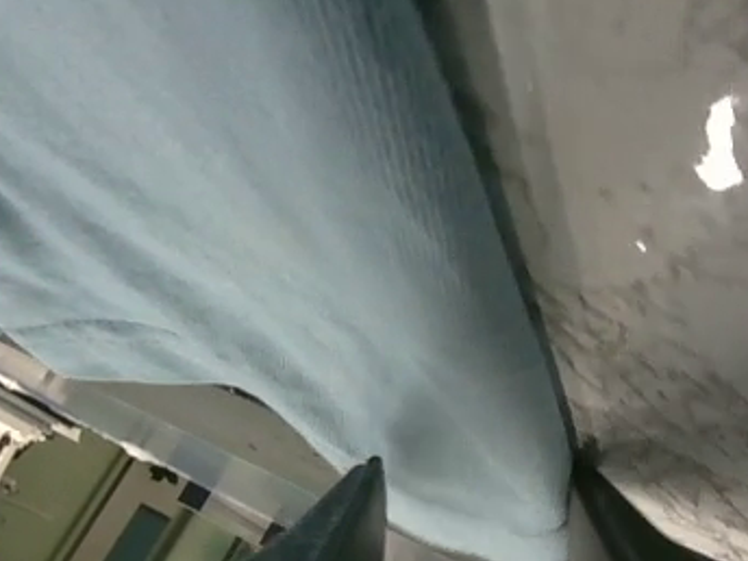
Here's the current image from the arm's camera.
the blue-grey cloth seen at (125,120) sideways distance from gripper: 4 centimetres left
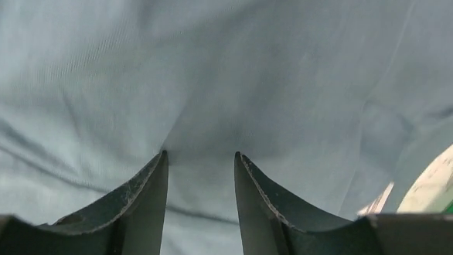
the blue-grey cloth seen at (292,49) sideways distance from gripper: 4 centimetres right
